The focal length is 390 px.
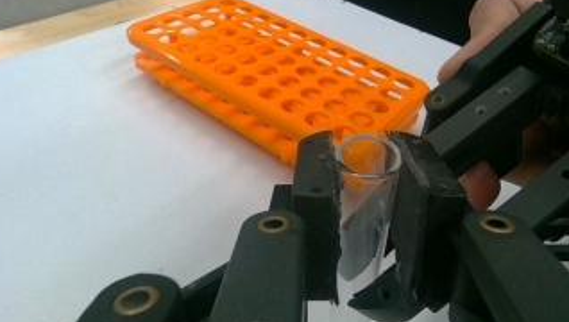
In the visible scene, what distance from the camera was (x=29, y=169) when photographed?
0.289 m

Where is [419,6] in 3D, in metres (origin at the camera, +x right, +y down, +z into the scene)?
(0.380, -0.436, 1.056)

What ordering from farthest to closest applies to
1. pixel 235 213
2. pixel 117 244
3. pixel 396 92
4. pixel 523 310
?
1. pixel 396 92
2. pixel 235 213
3. pixel 117 244
4. pixel 523 310

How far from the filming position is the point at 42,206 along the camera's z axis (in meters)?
0.266

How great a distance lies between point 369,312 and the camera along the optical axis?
0.095m

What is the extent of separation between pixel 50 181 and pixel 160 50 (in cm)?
12.8

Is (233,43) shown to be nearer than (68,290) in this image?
No

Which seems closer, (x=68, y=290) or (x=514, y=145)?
(x=514, y=145)

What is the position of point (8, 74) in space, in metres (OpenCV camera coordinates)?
(-0.246, -0.078, 0.370)

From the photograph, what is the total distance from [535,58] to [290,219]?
10.4cm

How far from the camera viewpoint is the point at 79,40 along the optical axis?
0.421 metres

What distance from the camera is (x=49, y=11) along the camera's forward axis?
1925 mm

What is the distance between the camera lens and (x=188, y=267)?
23.9cm

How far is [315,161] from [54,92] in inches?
13.31

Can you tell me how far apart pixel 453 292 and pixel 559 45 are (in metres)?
0.088

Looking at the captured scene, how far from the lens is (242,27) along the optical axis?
0.360m

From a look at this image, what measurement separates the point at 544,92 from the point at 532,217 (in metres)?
0.048

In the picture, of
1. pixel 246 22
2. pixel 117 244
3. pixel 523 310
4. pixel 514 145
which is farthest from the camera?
pixel 246 22

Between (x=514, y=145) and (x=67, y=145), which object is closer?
(x=514, y=145)

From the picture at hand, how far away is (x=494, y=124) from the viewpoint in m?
0.120

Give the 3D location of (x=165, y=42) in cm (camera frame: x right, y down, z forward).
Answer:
(-10.1, -10.2, 34.2)

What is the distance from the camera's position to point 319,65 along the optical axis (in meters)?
0.332

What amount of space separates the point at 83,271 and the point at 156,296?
20.1 centimetres
